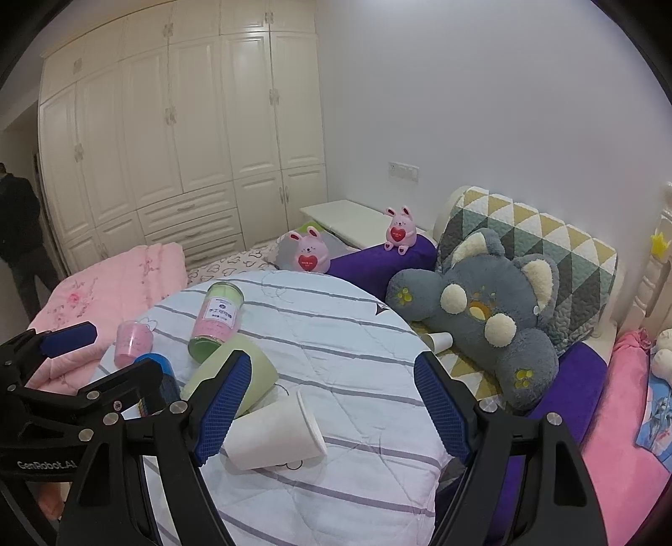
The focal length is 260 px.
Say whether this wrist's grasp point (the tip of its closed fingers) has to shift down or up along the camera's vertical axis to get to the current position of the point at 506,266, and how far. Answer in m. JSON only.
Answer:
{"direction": "up", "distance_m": 0.099}

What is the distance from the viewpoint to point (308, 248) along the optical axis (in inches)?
29.31

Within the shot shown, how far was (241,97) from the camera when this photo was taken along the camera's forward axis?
56.69 inches

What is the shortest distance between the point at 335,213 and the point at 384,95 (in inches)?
32.57

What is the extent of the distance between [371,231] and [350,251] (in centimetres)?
23.2

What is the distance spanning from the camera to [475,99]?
730mm

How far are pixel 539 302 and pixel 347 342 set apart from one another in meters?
0.573

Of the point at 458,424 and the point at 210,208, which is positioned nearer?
the point at 458,424

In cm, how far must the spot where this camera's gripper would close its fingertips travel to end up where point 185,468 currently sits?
9.1

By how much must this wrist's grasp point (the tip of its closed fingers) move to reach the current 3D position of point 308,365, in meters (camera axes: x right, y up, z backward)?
(-0.032, -0.066, -0.203)

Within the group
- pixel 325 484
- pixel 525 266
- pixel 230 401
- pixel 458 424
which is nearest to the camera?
pixel 458 424

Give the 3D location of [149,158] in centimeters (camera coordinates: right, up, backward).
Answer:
(-129.5, 92.6, -133.8)

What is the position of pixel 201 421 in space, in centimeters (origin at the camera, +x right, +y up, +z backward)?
(-4.2, -4.3, -6.8)

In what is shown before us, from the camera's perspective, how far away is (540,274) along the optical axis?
54.1cm

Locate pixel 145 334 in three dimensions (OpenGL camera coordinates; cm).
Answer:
(-29.8, -7.4, -33.4)

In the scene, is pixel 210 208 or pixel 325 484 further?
pixel 210 208

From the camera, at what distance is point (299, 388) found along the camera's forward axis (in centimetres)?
30.2

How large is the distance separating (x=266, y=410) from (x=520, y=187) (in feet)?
3.484

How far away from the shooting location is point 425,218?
1278 mm

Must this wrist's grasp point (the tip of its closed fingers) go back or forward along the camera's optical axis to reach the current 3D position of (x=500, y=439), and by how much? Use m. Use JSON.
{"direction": "back", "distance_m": 0.073}

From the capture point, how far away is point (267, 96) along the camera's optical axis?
4.992ft

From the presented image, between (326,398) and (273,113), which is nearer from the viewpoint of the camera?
(326,398)

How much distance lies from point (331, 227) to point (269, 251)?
456 millimetres

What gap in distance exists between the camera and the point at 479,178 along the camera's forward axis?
900 millimetres

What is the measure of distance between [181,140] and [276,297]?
1720mm

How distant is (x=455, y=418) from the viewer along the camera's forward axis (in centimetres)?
7.2

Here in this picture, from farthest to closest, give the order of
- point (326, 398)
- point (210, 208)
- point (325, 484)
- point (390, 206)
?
point (210, 208), point (390, 206), point (326, 398), point (325, 484)
